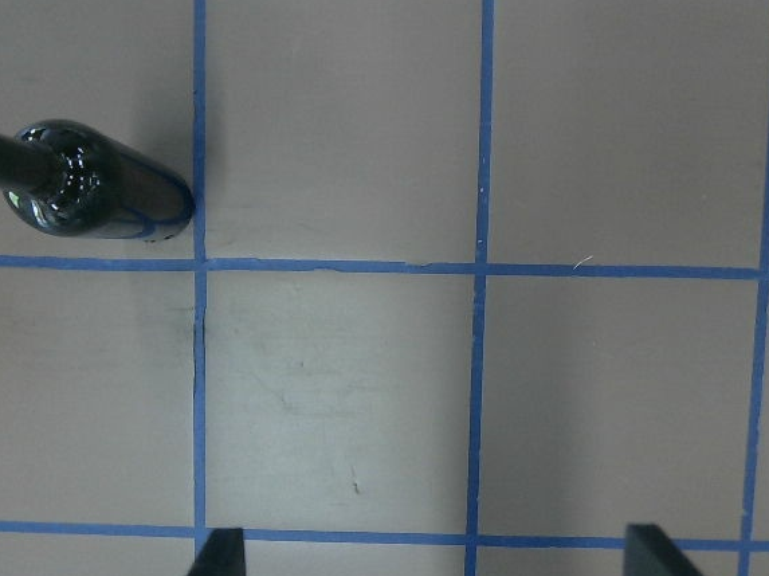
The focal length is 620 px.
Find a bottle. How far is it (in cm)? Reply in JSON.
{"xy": [73, 181], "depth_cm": 36.3}
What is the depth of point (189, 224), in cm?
53.1
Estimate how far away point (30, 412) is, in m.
0.545
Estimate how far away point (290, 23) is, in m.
0.516
